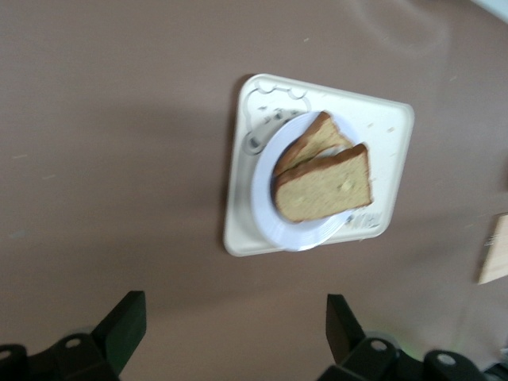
Can you tell me the distance from the gripper's fingers to the slice at [325, 186]? 31.2cm.
I need to line up with the white plate at [288, 236]. How far sideways? 6.2cm right.
What distance along the pointing axis separates the jaws from the white plate at [288, 236]? 33.4cm.
